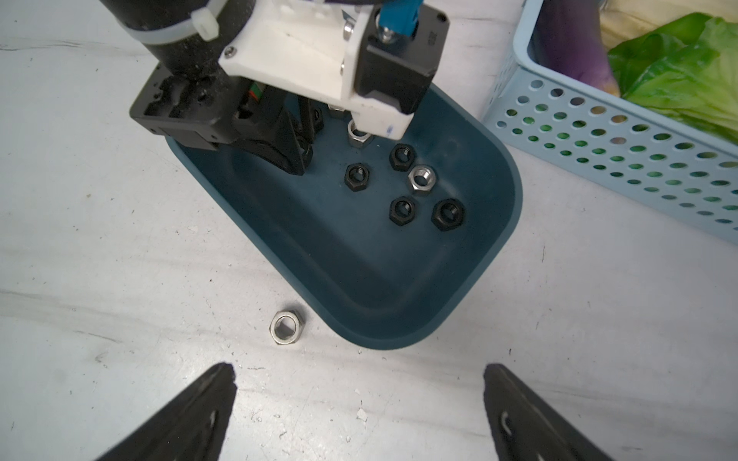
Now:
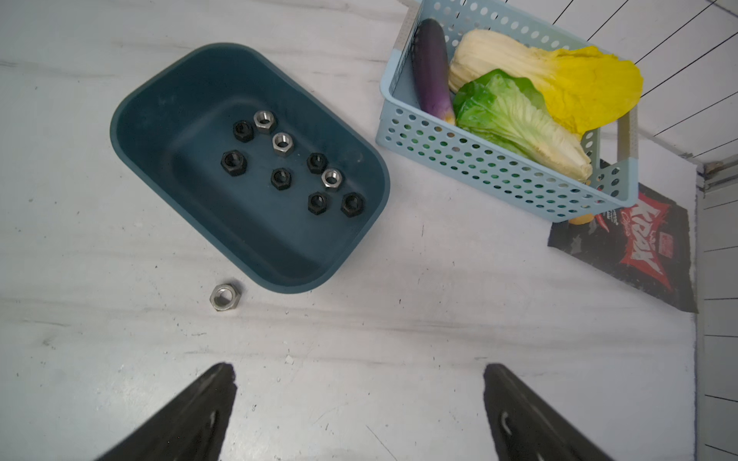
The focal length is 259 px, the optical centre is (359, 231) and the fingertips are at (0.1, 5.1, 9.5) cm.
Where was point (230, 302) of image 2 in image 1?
[293, 333]
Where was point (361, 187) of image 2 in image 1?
[462, 192]
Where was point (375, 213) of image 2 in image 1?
[500, 238]
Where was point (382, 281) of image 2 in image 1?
[485, 321]
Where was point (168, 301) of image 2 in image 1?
[223, 323]
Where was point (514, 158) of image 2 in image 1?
[735, 156]
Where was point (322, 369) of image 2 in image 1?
[404, 433]
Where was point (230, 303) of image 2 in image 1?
[293, 335]
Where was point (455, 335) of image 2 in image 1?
[591, 409]
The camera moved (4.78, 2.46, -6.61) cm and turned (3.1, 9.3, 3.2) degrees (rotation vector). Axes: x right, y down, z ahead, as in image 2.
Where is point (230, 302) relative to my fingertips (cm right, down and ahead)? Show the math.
In image 1: (293, 333)
Lens distortion: small
With the camera's turn undone = (293, 333) rotated by (-3.1, -9.3, -3.2) degrees = (250, 361)
Parallax in y = 361 − 302 = 59 px
Pixels from centre = 361 − 231 = 130 px
Depth = (focal length × move down − pixels from centre × move ahead) / parallax = (259 × 2.46 − 130 × (-6.61)) / 59 = (637.14 − (-859.3)) / 59 = 1496.44 / 59 = 25.4 cm
Right of the camera ≈ -12.7 cm
Down from the camera ≈ 6.5 cm
From the fingertips = (right, down, depth) − fingertips = (-12.7, 6.5, 25.4) − (0.1, 5.1, 9.5) = (-12.8, 1.4, 15.9) cm
If I closed now, would that point be between the fingertips? no
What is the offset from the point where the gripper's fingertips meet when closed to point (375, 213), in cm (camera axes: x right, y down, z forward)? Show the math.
In image 1: (500, 238)
Lens distortion: small
With the camera's turn undone = (500, 238) rotated by (-3.1, -9.3, -3.2) degrees = (450, 245)
Parallax in x = 450 − 375 = 75 px
Pixels from centre = 450 − 359 = 91 px
Depth = (focal length × move right − pixels from centre × move ahead) / parallax = (259 × 4.78 − 91 × (-6.61)) / 75 = (1238.02 − (-601.51)) / 75 = 1839.53 / 75 = 24.5 cm
Right of the camera = (x − centre x) × depth / focal length = (375 − 359) × 24.5 / 259 = 1.5 cm
Down from the camera = (y − centre y) × depth / focal length = (213 − 231) × 24.5 / 259 = -1.7 cm
From the fingertips = (right, down, depth) − fingertips = (1.5, -1.7, 24.5) − (0.1, 5.1, 9.5) = (1.4, -6.8, 15.0) cm
If I closed now, would that point be between the fingertips? no
